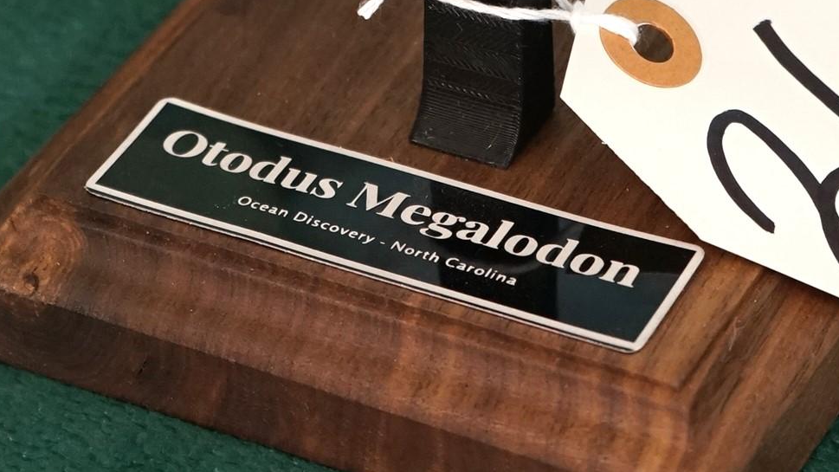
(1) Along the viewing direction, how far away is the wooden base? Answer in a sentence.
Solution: Looking through the camera, the wooden base is about 456 millimetres away.
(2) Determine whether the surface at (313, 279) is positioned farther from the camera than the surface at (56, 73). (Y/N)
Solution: N.
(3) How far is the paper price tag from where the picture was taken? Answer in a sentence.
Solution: The distance from the camera to the paper price tag is 478 millimetres.
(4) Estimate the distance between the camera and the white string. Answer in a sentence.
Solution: Relative to the camera, the white string sits at a depth of 473 millimetres.
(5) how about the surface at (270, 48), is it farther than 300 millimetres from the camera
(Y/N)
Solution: Y.
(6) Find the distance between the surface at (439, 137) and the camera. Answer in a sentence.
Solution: Looking through the camera, the surface at (439, 137) is about 482 millimetres away.
